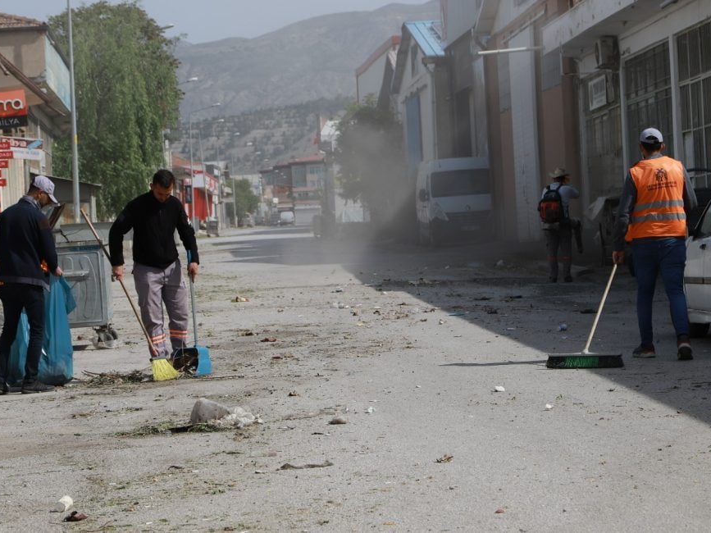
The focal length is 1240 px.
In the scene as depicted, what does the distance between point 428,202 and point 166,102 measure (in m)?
18.5

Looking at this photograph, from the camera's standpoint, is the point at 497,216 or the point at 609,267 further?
the point at 497,216

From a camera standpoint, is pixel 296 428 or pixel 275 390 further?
pixel 275 390

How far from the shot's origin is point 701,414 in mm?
7387

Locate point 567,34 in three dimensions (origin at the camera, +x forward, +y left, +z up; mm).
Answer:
(28082, -4783, 5239)

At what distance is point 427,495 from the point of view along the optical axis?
5.49 m

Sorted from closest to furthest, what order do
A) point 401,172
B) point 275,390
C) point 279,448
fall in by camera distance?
point 279,448 < point 275,390 < point 401,172

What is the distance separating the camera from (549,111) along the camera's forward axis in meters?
33.3

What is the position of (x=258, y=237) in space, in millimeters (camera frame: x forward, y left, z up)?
(78008, 6113, 1839)

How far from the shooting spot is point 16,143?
27961mm

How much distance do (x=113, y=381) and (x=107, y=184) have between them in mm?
39158

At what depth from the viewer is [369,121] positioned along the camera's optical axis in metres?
65.0

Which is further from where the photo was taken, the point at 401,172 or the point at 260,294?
the point at 401,172

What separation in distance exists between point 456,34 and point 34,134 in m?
16.4

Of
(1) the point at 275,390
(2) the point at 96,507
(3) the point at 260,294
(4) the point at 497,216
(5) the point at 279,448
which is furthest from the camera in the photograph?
(4) the point at 497,216

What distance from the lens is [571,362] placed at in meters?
9.85

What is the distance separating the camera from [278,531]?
4928 millimetres

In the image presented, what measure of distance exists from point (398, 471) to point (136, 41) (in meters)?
46.1

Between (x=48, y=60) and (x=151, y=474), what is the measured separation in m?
38.6

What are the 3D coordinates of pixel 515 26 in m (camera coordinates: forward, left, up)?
(37.05, -4.77, 7.16)

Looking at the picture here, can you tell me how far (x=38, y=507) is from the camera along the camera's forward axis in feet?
18.5

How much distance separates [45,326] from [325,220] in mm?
52588

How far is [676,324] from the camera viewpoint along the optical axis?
10.3 m
